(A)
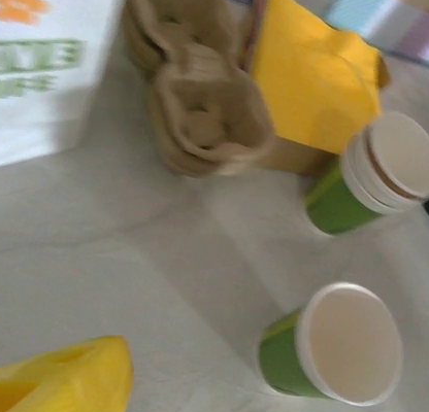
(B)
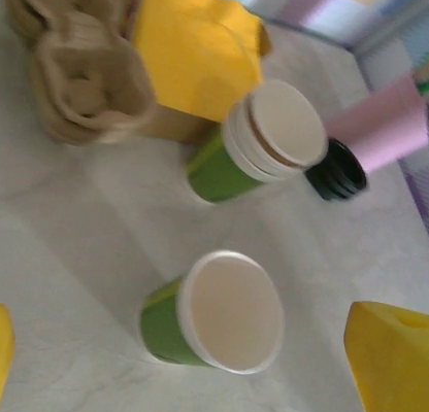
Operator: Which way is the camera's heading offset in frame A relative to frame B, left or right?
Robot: left
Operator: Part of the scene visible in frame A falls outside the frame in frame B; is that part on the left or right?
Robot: left
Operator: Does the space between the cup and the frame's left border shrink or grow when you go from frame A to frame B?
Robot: shrink
